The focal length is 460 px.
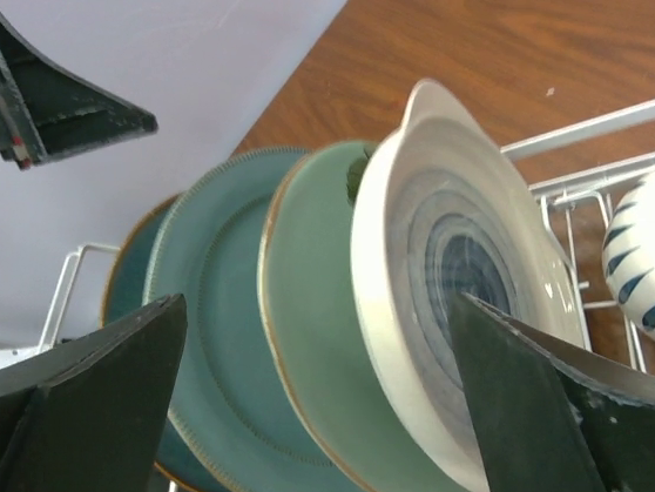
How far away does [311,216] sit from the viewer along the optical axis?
0.226 meters

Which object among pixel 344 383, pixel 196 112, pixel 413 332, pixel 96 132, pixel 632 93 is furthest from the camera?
pixel 196 112

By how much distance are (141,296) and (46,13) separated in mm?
502

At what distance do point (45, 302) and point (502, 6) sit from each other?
834 mm

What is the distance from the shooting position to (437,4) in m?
0.545

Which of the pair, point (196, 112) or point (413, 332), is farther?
point (196, 112)

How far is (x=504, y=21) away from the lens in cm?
46.8

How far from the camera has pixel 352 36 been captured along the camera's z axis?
63.5 cm

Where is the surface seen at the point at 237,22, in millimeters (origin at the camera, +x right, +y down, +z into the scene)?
(-130, -323, 662)

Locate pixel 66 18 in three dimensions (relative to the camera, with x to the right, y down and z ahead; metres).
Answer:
(-0.333, -0.290, 0.576)

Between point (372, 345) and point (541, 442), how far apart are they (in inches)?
3.28

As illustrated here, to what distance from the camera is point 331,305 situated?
0.704 feet

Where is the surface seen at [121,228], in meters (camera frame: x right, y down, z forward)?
(-0.352, -0.030, 0.781)

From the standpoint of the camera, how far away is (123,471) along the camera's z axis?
0.102 metres

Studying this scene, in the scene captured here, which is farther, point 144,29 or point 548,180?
point 144,29

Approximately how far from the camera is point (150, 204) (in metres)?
0.776

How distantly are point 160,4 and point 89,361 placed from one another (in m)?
0.651

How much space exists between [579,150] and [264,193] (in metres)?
0.262

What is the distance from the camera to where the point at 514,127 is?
41.8 centimetres

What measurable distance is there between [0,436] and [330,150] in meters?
0.206

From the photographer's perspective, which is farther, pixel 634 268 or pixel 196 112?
pixel 196 112

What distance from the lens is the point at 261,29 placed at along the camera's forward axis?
682 millimetres

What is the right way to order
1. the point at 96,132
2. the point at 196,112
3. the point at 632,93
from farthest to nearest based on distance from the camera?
the point at 196,112 → the point at 632,93 → the point at 96,132
